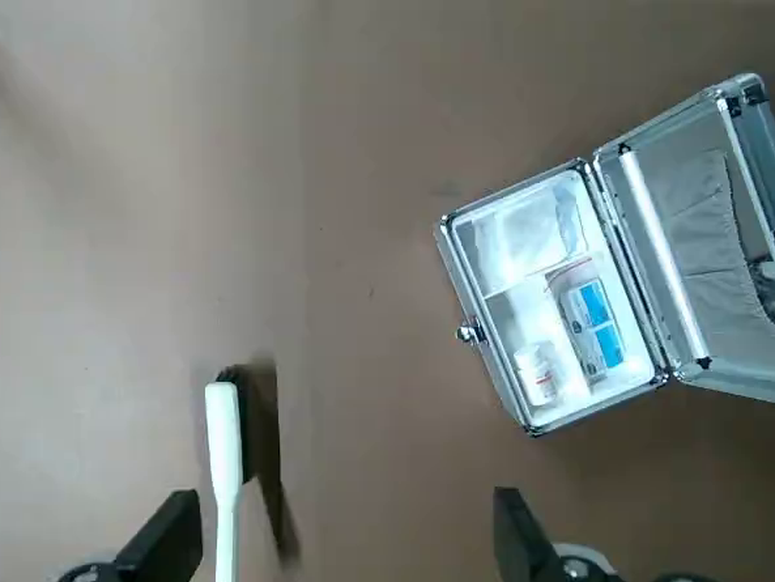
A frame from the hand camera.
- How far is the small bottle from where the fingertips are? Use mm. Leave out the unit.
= 409
